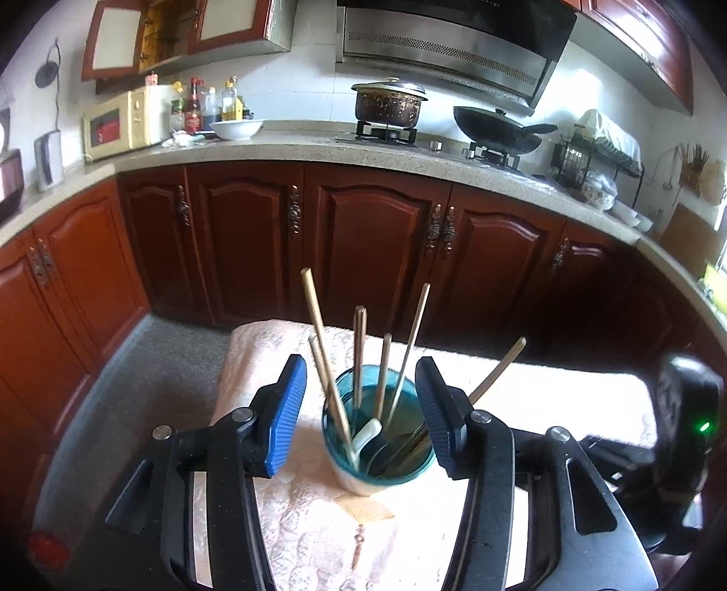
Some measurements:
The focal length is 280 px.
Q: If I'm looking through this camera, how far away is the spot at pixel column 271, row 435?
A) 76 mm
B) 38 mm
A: A
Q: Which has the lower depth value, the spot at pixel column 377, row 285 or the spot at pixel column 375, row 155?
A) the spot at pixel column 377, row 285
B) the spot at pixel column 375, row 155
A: B
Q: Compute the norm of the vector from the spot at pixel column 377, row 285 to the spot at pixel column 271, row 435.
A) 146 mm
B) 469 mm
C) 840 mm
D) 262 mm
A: C
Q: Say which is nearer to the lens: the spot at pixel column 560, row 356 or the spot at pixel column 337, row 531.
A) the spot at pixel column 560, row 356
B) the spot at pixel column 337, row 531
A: B
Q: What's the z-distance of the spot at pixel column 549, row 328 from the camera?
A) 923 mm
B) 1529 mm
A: A
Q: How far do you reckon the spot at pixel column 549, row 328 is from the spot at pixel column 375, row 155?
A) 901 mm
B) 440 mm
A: A
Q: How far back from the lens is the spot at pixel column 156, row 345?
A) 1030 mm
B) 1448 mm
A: A
